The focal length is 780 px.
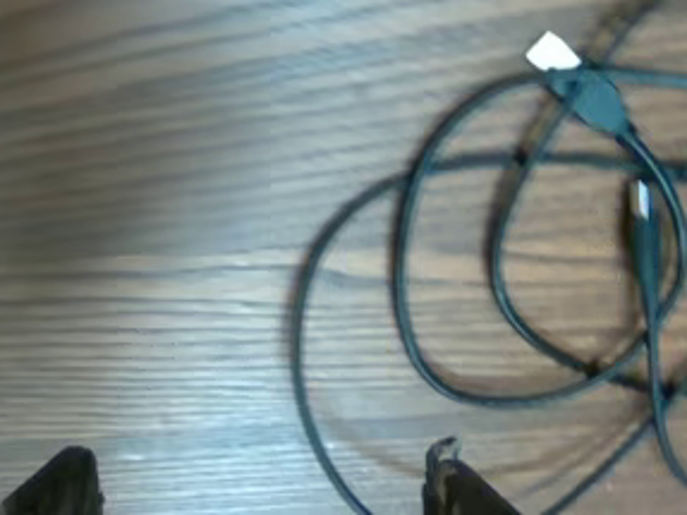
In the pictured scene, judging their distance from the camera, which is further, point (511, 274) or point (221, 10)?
point (511, 274)

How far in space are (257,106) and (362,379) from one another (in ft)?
0.38

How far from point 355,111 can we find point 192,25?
6.2cm

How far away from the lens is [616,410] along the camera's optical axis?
34.1 centimetres

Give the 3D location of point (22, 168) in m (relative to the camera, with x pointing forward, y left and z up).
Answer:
(0.251, 0.108, 0.030)

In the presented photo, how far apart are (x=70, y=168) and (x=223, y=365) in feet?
0.31

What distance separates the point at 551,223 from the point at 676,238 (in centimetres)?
5.0

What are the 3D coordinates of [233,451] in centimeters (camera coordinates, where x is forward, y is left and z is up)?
(30.9, 4.4, -7.7)

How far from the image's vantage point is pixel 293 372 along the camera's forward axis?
0.988ft

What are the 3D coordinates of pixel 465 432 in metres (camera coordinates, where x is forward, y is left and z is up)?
(0.329, -0.049, -0.071)

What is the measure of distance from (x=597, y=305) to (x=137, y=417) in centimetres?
18.5

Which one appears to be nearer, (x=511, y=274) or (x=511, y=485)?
(x=511, y=274)

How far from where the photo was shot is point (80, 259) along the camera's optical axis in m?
0.27

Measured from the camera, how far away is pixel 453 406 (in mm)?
323

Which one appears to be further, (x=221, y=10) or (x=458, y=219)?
(x=458, y=219)

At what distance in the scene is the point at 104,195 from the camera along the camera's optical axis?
260 mm

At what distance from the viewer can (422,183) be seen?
0.28m

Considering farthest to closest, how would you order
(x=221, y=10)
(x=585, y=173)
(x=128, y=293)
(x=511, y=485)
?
(x=511, y=485) → (x=585, y=173) → (x=128, y=293) → (x=221, y=10)

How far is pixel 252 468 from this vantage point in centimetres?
31.4

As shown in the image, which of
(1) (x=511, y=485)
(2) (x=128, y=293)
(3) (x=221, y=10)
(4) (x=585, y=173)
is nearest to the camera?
(3) (x=221, y=10)

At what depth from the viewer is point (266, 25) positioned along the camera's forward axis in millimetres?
251

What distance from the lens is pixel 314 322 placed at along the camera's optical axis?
295 mm

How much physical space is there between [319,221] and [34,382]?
4.75 inches
